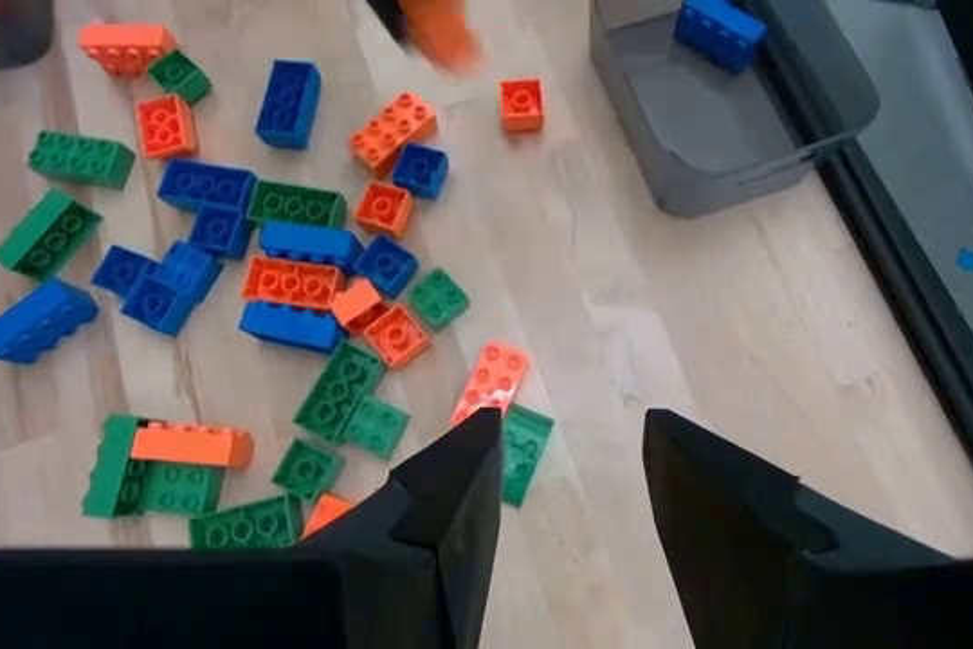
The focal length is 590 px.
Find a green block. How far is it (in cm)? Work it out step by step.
Position in the image: (56, 226)
Endpoints: (17, 271), (76, 203)
Span in the image = √((76 − 17)² + (271 − 203)²) = 90 px
Real span ≈ 6.1 cm
Depth = focal length × real span / span in the image = 590 × 6.1 / 90 = 40.0 cm
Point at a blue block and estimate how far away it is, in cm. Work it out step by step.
Position in the image: (56, 309)
Endpoints: (19, 302), (52, 347)
Span in the image = √((52 − 19)² + (347 − 302)²) = 56 px
Real span ≈ 3.6 cm
Depth = focal length × real span / span in the image = 590 × 3.6 / 56 = 37.9 cm
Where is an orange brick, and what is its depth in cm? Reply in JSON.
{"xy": [168, 442], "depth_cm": 37.1}
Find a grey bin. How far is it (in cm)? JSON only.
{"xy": [728, 134], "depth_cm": 45.7}
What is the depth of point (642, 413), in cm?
40.2
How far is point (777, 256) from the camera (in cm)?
42.9
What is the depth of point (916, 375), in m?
0.405
